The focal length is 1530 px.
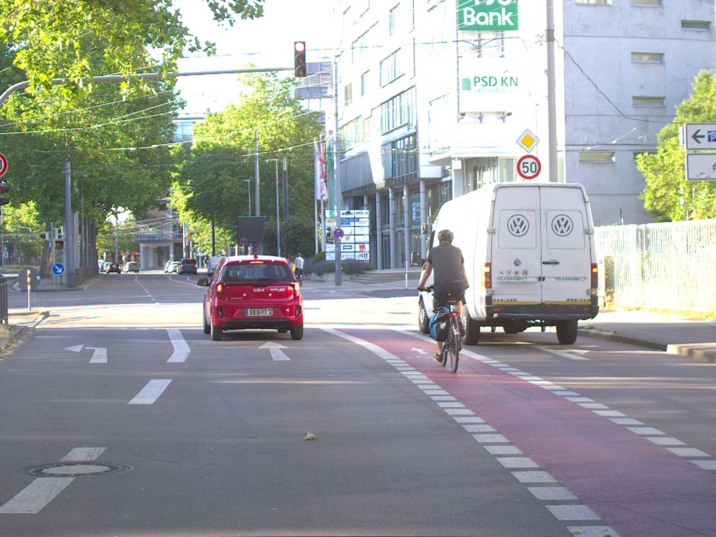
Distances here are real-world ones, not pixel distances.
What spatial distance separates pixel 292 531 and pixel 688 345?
1611 centimetres

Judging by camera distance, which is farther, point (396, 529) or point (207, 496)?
point (207, 496)

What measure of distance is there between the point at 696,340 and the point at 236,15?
9043 mm

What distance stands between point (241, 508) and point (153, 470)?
5.23 feet

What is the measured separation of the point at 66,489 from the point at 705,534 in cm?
401

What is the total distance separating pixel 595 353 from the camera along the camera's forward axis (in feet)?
76.2

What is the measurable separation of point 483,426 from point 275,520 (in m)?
4.74

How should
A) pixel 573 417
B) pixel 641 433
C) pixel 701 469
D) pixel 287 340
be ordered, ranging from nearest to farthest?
pixel 701 469, pixel 641 433, pixel 573 417, pixel 287 340

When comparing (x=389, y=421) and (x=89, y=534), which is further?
(x=389, y=421)

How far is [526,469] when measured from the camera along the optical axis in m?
10.6

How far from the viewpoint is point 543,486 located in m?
9.87

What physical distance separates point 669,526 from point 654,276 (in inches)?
1099

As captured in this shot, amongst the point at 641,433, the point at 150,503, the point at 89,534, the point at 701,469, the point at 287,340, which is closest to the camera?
the point at 89,534

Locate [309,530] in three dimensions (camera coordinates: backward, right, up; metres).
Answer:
(-8.35, -0.26, -1.41)

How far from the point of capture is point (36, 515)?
876 centimetres

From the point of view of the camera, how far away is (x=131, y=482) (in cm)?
1002

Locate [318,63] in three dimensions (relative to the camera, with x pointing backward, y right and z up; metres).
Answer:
(-34.64, -0.88, 4.60)

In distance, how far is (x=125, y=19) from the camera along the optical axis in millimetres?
23250

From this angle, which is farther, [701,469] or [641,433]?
[641,433]

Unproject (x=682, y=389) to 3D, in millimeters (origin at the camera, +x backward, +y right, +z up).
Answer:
(-17063, 3598, -1339)

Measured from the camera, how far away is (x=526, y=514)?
8.84 meters

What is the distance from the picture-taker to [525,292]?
23.9 m

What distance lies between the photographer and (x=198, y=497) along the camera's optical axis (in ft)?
31.3
